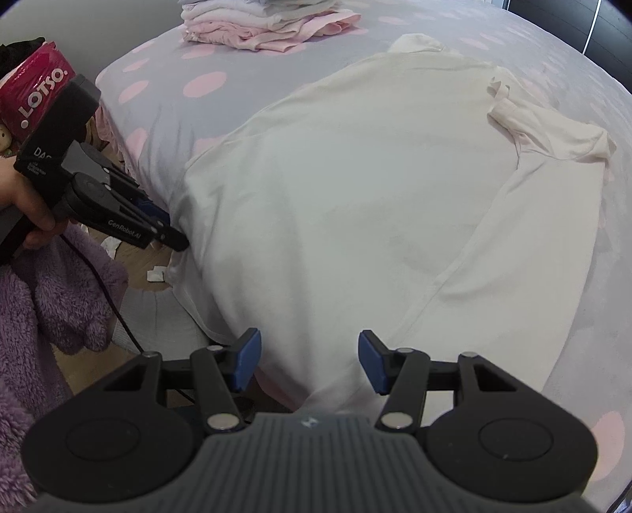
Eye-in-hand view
Pixel (78, 214) sits 15 centimeters from the camera.
Of pixel (521, 222) and pixel (386, 82), the one in front from the camera's view is pixel (521, 222).
The range offset of pixel (371, 187) beyond pixel (532, 331) is 6 centimeters.
In the real scene, pixel (78, 214) and pixel (371, 187) are separated by 23 centimeters, point to point.
The range from the camera to pixel (307, 154) is 27 centimeters.
Relative to the camera, pixel (329, 91) sits at a depth of 32 centimeters.
The real-world distance between pixel (521, 222) and pixel (532, 331) is approximately 11 centimeters.
